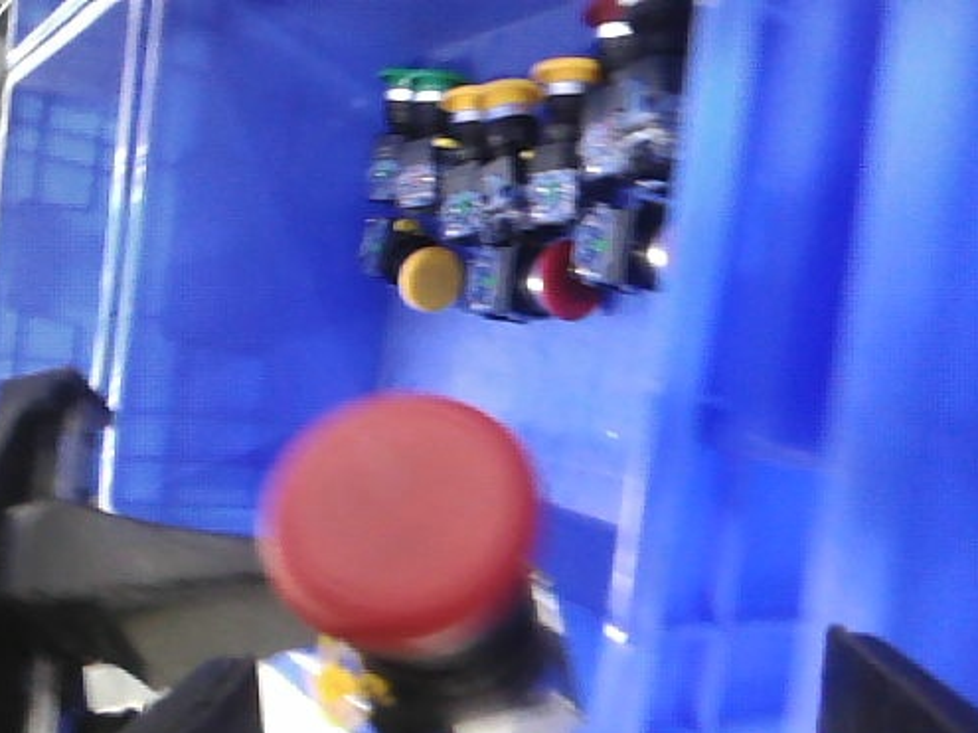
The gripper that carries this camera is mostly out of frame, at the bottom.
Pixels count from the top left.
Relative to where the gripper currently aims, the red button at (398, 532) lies 0.02 m left and 0.02 m up.
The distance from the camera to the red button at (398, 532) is 0.13 m.
